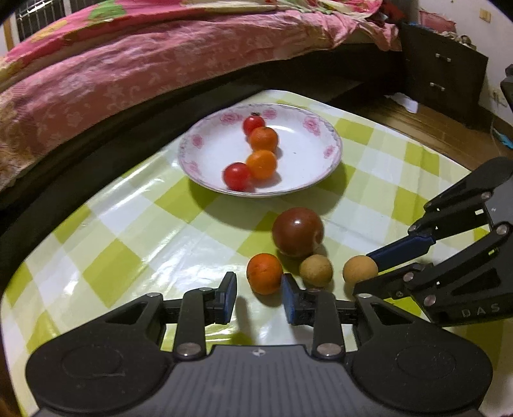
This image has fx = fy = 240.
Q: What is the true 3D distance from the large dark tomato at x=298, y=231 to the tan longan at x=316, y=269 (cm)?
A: 3.2 centimetres
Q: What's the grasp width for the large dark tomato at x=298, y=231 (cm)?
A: 4.2 centimetres
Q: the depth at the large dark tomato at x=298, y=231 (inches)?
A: 6.9 inches
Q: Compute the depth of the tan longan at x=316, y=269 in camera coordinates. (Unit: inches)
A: 6.7 inches
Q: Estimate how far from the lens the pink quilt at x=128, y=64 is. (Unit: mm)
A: 221 millimetres
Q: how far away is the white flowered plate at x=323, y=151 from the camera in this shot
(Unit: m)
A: 0.264 metres
